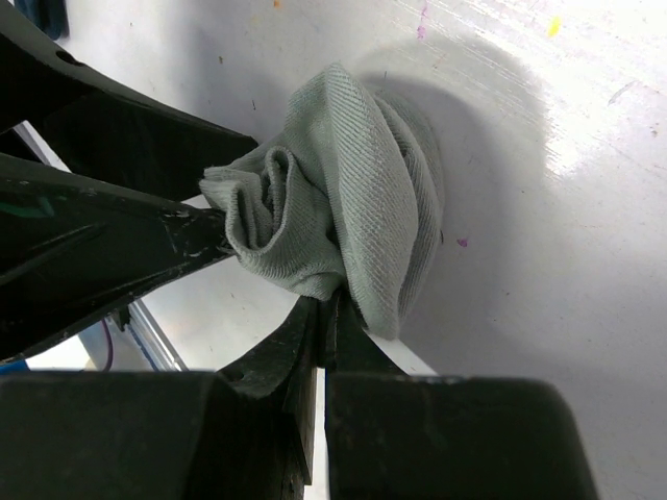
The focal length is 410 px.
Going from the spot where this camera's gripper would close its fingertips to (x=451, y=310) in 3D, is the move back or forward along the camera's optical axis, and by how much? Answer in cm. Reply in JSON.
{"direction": "back", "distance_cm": 2.5}

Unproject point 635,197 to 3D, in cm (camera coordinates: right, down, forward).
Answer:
(5.8, -1.0, 8.0)

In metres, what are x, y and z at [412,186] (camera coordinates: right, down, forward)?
(0.017, -0.015, 0.098)

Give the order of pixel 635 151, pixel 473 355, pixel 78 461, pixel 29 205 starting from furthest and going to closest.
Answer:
pixel 473 355 > pixel 29 205 > pixel 635 151 > pixel 78 461

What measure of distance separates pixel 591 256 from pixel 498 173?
1.09 inches

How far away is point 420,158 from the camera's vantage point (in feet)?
0.333

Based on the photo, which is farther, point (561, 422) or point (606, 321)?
point (606, 321)

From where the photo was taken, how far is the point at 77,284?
119mm

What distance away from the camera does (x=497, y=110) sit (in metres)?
0.093

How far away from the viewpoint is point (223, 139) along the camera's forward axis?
15.7 centimetres

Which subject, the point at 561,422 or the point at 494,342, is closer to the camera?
the point at 561,422

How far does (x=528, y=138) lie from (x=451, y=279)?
1.79 inches

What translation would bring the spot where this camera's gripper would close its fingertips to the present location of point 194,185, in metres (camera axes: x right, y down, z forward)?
(-0.055, -0.044, 0.019)

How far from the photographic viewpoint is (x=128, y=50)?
0.739 feet

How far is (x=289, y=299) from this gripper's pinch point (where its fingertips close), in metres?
0.047

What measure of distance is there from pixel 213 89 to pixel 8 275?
10.7 centimetres

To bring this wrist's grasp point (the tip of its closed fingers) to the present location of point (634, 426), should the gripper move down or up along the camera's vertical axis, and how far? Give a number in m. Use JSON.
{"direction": "down", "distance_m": 0.024}

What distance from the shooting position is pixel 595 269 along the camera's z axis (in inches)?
3.53

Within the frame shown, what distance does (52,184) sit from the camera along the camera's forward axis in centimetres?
10.2

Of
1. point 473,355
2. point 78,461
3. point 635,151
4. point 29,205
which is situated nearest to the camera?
point 78,461

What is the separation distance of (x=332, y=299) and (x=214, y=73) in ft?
0.368

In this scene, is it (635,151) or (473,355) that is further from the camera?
(473,355)

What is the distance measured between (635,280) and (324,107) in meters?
0.085

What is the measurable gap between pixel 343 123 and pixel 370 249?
0.100 feet

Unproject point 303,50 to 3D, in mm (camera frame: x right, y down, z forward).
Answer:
(-12, -63, 131)

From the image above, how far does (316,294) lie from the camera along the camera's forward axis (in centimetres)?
12.9

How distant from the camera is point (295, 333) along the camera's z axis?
0.325 feet
